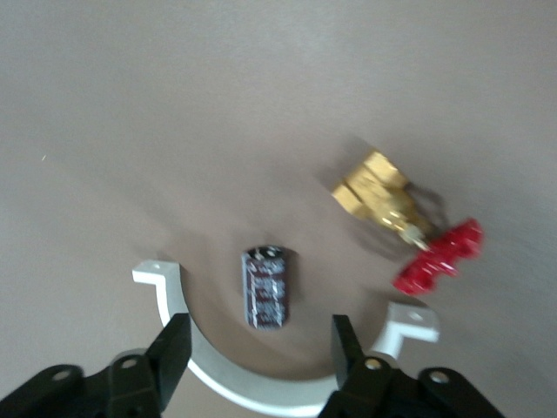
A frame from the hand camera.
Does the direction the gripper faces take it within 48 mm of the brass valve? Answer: no
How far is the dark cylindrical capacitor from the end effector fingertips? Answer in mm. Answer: Something like 52 mm.
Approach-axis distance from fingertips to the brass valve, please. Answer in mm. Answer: Still 22 mm.
